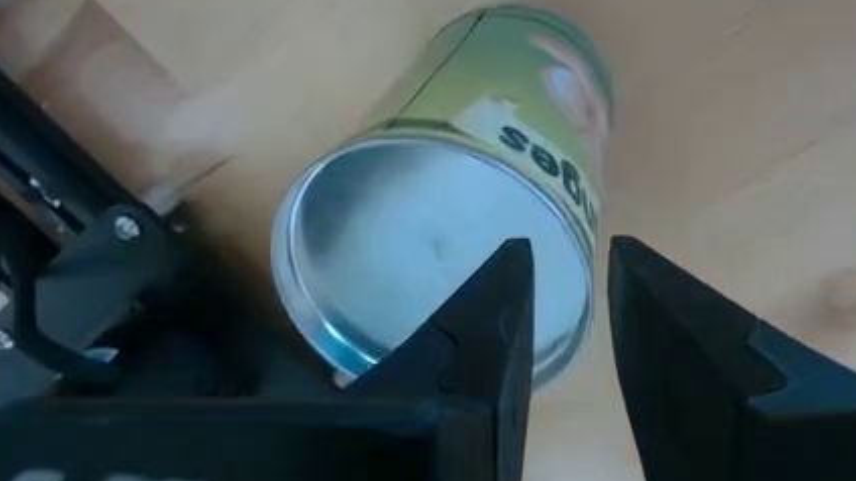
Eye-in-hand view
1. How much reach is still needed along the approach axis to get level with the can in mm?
38 millimeters.
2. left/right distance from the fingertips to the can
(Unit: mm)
Left: 34 millimeters.
